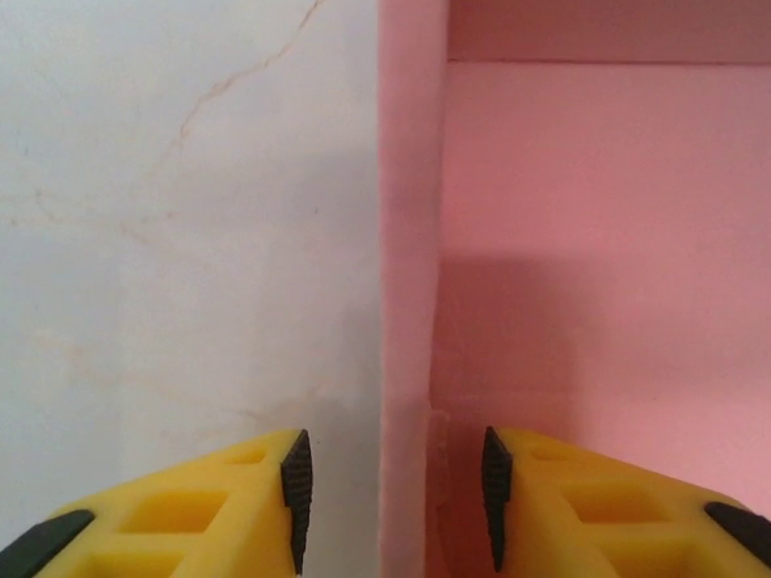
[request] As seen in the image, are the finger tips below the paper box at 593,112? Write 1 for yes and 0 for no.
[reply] 1.
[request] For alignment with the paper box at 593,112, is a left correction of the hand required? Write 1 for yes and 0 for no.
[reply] 0
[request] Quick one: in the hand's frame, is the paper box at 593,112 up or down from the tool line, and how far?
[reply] Up: 5cm.
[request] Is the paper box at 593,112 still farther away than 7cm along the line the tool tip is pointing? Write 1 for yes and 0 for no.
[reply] 0
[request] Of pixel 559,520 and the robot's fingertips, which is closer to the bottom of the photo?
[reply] Pixel 559,520.
